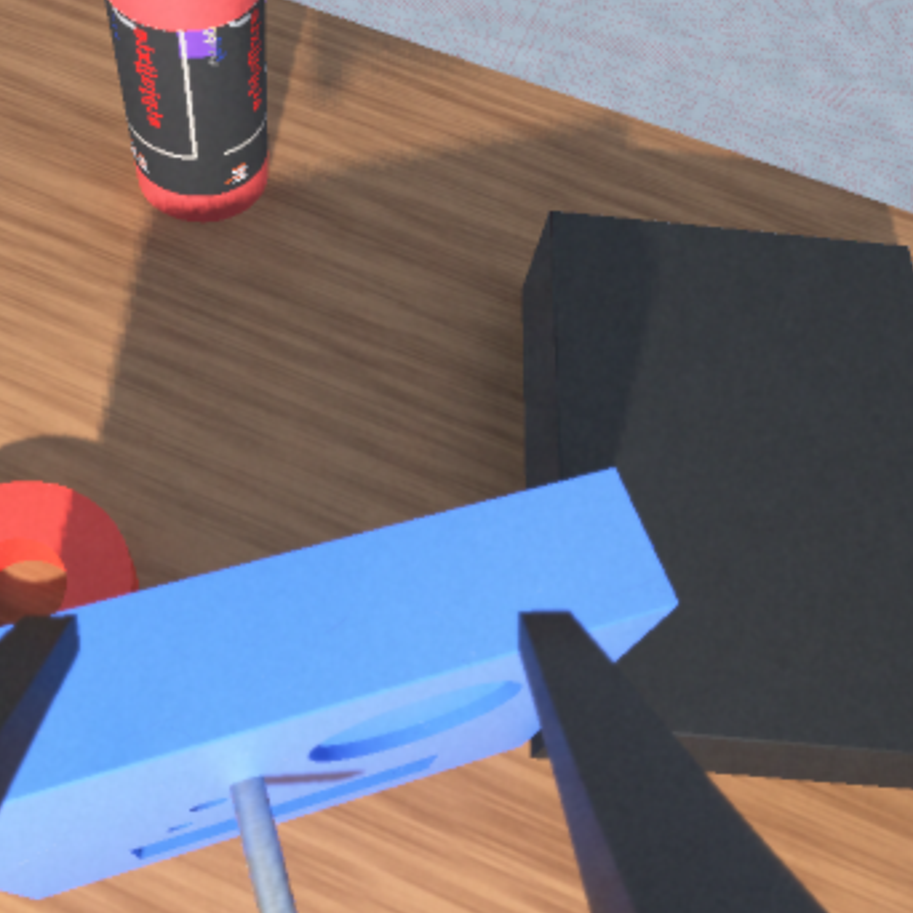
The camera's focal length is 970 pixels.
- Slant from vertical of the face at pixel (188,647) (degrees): 90
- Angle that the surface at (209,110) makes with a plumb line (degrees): 0
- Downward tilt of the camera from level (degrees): 61
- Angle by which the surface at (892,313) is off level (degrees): 0
